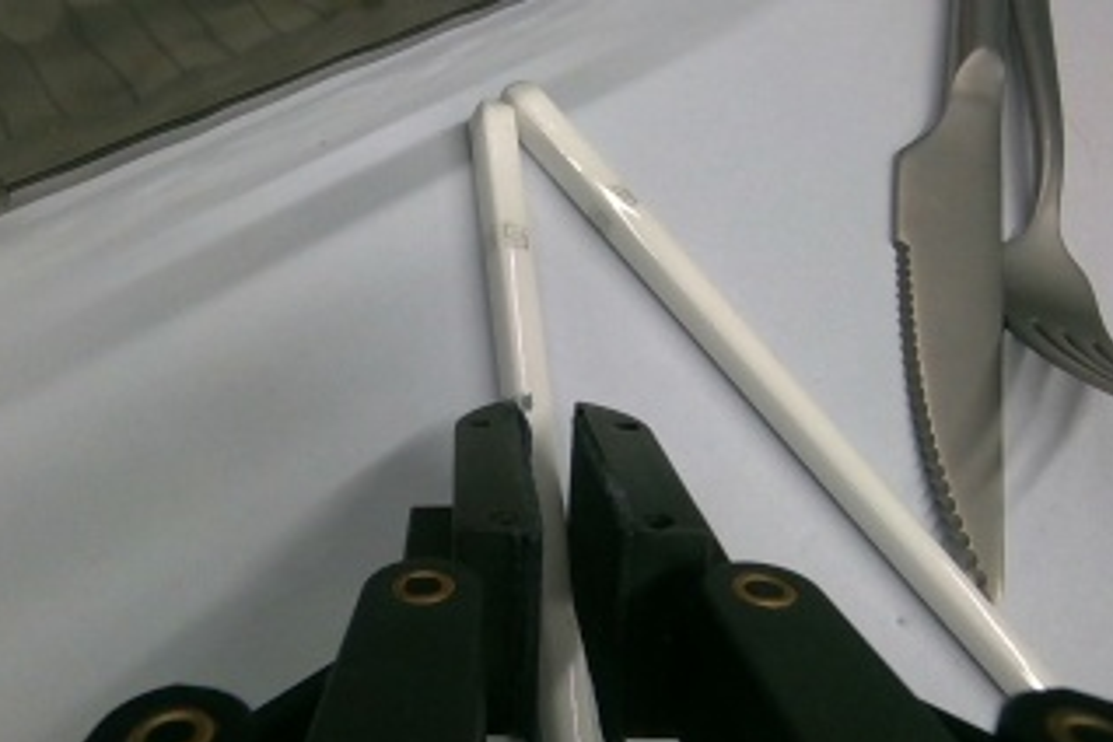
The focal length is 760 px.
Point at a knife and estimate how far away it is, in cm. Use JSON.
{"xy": [950, 306], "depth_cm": 14.4}
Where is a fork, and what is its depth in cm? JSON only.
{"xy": [1055, 320], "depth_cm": 14.6}
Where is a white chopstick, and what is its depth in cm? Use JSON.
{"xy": [635, 236], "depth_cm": 14.1}
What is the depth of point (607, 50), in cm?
16.5
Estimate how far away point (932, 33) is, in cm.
18.5
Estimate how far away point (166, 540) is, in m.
0.107
